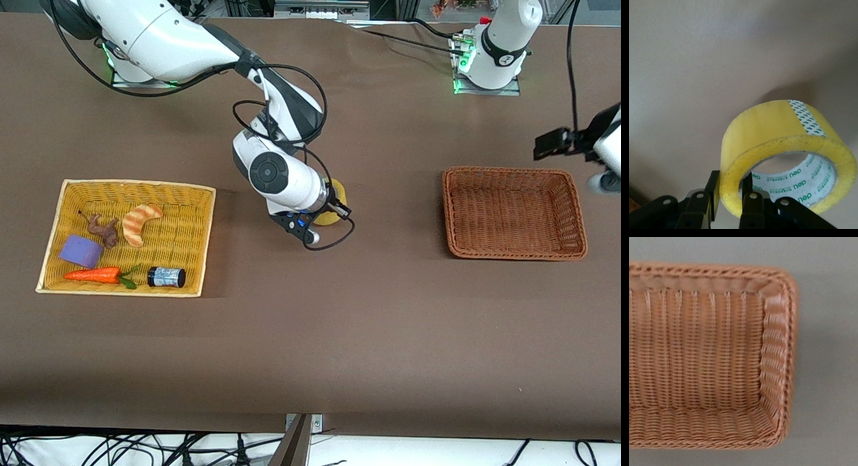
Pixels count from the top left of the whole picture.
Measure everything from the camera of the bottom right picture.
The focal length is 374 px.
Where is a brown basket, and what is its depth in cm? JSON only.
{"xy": [653, 271], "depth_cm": 42.4}
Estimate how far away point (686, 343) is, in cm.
51.0
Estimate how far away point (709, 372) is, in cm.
52.7
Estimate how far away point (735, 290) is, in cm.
47.7
